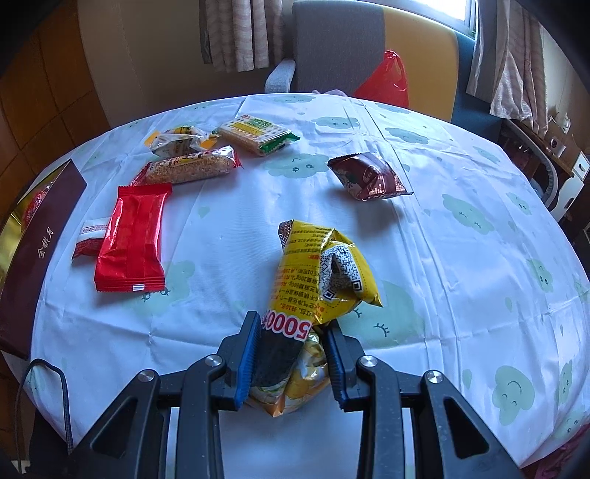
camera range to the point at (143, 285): 5 inches
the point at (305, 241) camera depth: 4 inches
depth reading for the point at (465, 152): 10 inches
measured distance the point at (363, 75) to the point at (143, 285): 41 inches
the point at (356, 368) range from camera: 3 inches
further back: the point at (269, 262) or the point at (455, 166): the point at (455, 166)
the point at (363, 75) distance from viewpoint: 27 inches
